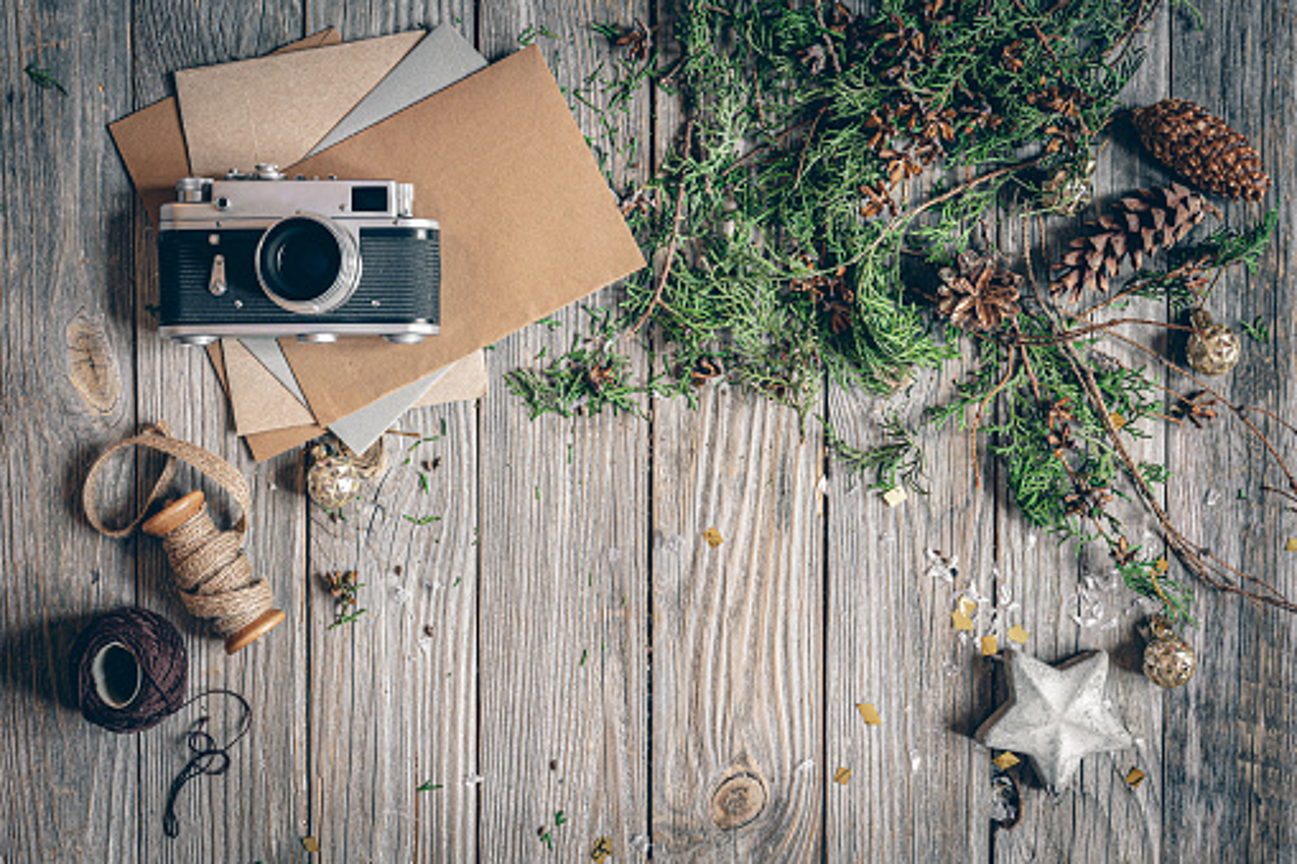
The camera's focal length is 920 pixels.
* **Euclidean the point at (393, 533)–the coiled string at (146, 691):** 13.6 cm
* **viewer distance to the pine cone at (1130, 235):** 48.7 cm
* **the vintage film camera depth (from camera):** 44.1 cm
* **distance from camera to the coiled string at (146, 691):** 44.5 cm
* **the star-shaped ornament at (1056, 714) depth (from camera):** 49.2 cm
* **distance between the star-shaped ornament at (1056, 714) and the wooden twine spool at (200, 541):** 45.3 cm
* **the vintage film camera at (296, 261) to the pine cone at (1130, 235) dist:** 42.5 cm
